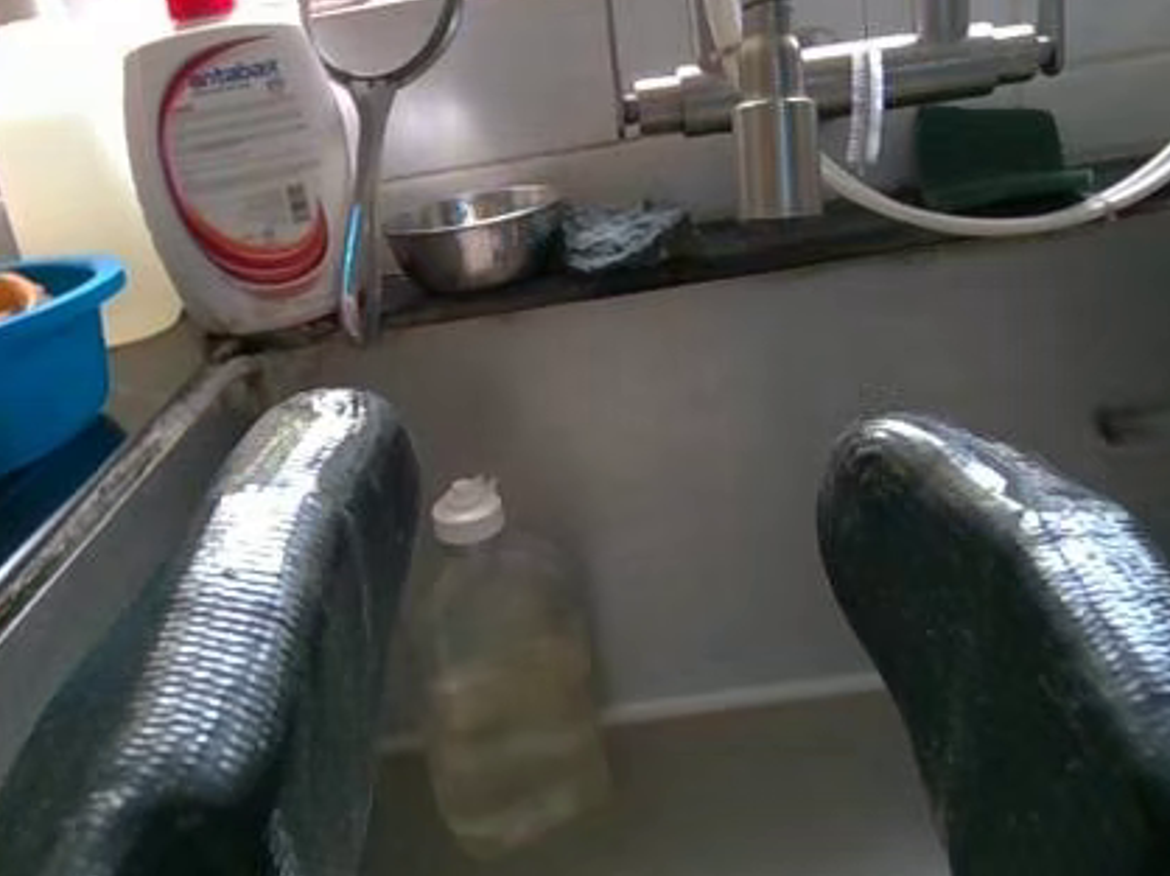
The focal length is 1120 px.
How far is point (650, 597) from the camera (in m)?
0.56
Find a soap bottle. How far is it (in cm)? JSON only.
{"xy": [239, 132], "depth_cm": 48.3}
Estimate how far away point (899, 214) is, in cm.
46.8
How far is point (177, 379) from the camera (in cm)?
47.4
